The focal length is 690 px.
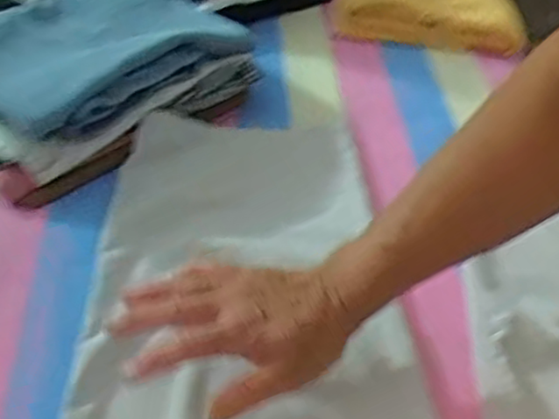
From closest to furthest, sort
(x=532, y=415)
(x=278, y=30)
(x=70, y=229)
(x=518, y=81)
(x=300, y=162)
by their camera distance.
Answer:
1. (x=518, y=81)
2. (x=532, y=415)
3. (x=70, y=229)
4. (x=300, y=162)
5. (x=278, y=30)

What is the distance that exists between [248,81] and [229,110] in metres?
0.036

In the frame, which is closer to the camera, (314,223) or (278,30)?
(314,223)

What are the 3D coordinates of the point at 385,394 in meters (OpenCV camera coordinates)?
(0.070, 0.123, 0.457)

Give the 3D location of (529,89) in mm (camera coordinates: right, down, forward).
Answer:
(133, -64, 367)

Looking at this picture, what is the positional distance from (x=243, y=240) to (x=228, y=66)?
0.629 ft

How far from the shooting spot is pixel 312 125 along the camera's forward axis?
686 millimetres

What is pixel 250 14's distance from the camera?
797 mm

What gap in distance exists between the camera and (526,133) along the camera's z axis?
0.370m

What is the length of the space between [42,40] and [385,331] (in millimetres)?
438

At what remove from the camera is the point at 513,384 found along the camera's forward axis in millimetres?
460

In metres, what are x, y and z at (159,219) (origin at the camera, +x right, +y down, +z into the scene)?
(-0.099, 0.008, 0.574)

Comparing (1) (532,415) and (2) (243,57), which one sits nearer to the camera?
(1) (532,415)

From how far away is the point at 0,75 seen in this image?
0.608m

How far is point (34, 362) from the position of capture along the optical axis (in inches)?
18.97

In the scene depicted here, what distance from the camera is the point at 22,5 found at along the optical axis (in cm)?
71.3

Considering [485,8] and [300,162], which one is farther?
[485,8]

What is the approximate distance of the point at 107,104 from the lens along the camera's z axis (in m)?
0.582

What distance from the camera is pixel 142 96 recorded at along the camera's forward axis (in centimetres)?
60.9

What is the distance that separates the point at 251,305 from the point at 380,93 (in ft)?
1.179

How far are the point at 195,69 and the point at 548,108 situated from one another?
36.1cm

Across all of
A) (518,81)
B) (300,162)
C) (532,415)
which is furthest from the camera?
(300,162)

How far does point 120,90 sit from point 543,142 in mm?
363
